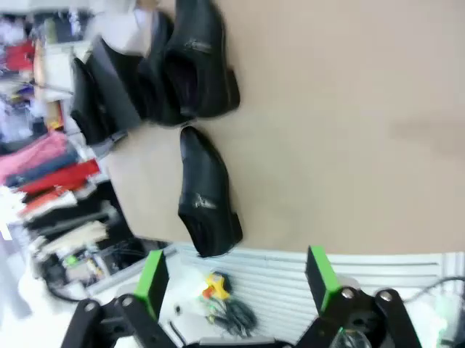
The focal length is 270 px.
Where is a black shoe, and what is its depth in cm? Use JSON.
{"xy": [205, 213], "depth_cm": 49.9}
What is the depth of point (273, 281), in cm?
75.3
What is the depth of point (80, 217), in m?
1.787
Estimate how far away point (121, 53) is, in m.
0.557
